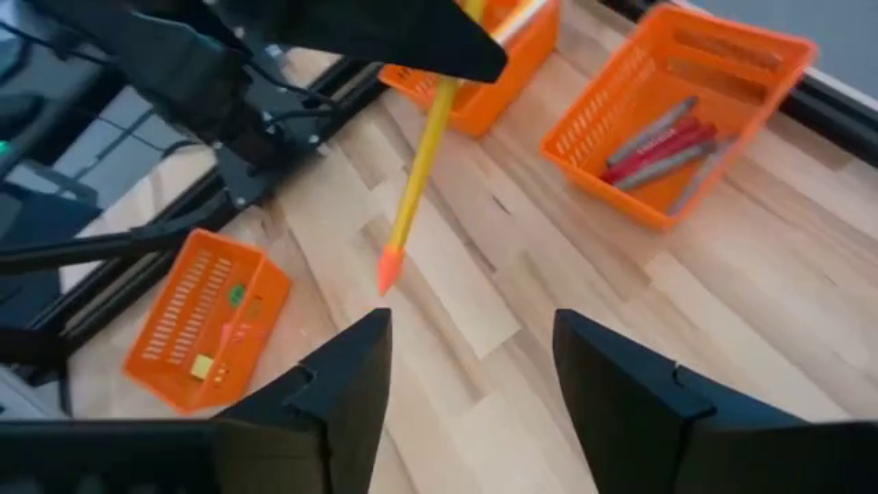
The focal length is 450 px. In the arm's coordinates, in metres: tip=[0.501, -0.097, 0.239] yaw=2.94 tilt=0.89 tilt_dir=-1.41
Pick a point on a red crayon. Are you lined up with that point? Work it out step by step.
Red crayon: pixel (703, 132)
Going straight down, the gripper lands at: (593, 414)
Offset right in the picture ≈ 0.113 m
Offset up in the picture ≈ 0.199 m
Picture right, in the arm's axes = (cos(yaw), sin(yaw)) = (cos(2.94), sin(2.94)) = (-0.980, 0.200)
Picture up, in the arm's axes = (-sin(yaw), cos(yaw)) = (-0.200, -0.980)
Move = offset right × picture right + offset up × picture up = 0.113 × (-0.980, 0.200) + 0.199 × (-0.200, -0.980) = (-0.151, -0.172) m
New position = tip + move = (0.501, -0.097) + (-0.151, -0.172) = (0.350, -0.269) m
Distance to move = √((-0.151)² + (-0.172)²) = 0.229 m
Lined up (within 0.02 m)? 0.229 ≥ 0.02, so no
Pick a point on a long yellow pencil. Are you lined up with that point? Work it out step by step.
Long yellow pencil: pixel (446, 88)
Going straight down, the gripper lands at: (593, 414)
Offset right in the picture ≈ -0.014 m
Offset up in the picture ≈ 0.097 m
Picture right, in the arm's axes = (cos(yaw), sin(yaw)) = (cos(2.94), sin(2.94)) = (-0.980, 0.200)
Picture up, in the arm's axes = (-sin(yaw), cos(yaw)) = (-0.200, -0.980)
Move = offset right × picture right + offset up × picture up = -0.014 × (-0.980, 0.200) + 0.097 × (-0.200, -0.980) = (-0.006, -0.098) m
New position = tip + move = (0.501, -0.097) + (-0.006, -0.098) = (0.495, -0.195) m
Distance to move = √((-0.006)² + (-0.098)²) = 0.098 m
Lined up (within 0.02 m)? 0.098 ≥ 0.02, so no
